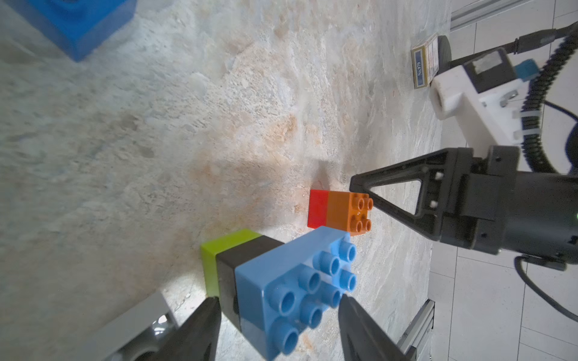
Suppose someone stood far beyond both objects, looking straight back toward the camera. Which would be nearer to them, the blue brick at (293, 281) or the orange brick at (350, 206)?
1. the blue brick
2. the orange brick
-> 2.
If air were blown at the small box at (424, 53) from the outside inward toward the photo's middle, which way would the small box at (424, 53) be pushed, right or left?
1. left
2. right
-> 1.
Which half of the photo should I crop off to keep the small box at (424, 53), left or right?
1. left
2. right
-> 1.
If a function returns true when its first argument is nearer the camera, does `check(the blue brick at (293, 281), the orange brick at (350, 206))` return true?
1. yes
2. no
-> 1.
